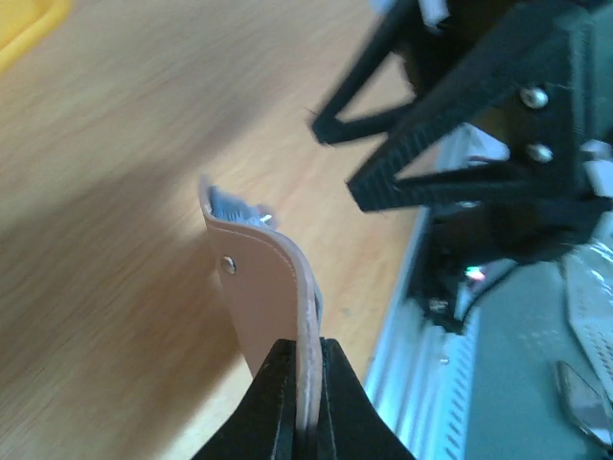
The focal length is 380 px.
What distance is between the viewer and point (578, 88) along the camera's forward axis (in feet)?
0.36

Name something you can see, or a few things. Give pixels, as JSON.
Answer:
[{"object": "taupe panel", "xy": [261, 292]}]

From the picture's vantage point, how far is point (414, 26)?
0.551 ft

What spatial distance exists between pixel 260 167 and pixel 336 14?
280mm

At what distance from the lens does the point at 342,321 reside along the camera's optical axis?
11.02 inches

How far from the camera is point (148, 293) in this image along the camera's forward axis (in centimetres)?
19.0

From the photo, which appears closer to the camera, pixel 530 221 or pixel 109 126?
pixel 109 126

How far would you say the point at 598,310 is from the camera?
0.61m

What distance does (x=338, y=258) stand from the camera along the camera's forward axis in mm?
300

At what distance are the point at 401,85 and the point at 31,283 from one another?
48.2 cm

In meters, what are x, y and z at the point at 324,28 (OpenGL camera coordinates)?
(0.023, 0.220, -0.411)

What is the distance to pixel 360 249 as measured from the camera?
32.4 centimetres

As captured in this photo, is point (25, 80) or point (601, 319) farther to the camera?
point (601, 319)

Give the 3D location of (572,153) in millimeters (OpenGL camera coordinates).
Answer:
(89, 24, -122)

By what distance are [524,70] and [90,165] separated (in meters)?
0.19

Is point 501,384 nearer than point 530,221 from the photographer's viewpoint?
No

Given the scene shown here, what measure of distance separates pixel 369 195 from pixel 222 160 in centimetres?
14.5

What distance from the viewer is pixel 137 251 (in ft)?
0.63
